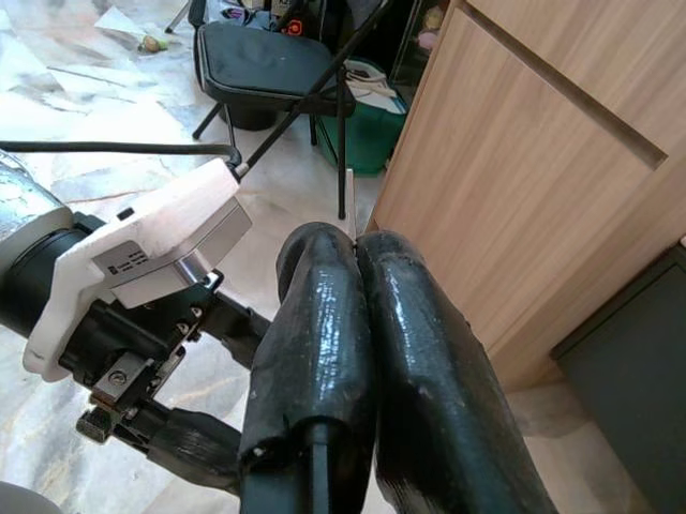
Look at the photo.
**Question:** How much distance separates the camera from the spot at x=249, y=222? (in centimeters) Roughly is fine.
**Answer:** 16

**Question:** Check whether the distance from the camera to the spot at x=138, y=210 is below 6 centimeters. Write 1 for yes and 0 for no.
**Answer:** 0

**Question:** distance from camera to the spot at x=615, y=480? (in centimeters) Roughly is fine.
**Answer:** 93

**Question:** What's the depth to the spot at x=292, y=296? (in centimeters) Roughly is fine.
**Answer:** 7

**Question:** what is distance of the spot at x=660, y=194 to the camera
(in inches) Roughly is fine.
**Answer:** 22

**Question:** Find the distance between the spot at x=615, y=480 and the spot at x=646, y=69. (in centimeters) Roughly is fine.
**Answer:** 87

